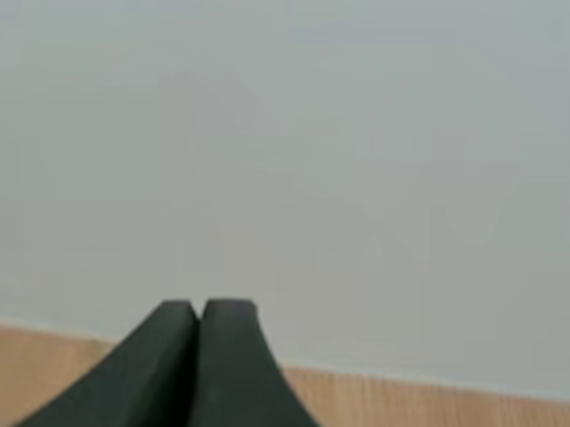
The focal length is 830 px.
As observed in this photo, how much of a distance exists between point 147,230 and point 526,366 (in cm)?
21.6

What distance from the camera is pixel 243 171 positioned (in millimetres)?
420

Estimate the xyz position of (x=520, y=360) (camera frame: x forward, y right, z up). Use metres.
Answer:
(0.455, 0.127, -0.078)

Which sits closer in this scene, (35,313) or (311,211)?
(311,211)

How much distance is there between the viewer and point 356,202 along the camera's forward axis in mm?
423

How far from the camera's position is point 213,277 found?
0.448 metres

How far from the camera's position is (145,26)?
0.393 meters

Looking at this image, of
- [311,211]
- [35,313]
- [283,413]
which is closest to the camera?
[283,413]

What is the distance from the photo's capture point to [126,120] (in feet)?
1.357

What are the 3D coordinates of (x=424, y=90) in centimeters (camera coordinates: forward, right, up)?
(39.5, 6.8, 6.0)

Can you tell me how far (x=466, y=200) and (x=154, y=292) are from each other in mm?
173

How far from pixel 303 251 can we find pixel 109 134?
0.382 ft

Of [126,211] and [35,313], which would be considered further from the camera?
[35,313]

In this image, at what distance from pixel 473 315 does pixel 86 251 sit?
20.9 cm

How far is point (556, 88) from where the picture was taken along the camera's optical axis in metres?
0.390

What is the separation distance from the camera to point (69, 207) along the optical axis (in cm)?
43.7

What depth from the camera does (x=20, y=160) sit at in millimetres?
428

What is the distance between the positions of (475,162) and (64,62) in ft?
0.687

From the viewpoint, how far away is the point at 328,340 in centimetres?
45.8

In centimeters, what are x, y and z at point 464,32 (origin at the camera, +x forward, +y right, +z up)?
(38.2, 8.5, 8.6)

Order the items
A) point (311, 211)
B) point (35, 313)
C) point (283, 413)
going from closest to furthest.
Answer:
point (283, 413) < point (311, 211) < point (35, 313)

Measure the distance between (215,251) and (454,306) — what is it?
0.129 metres

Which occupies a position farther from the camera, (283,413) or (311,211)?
(311,211)
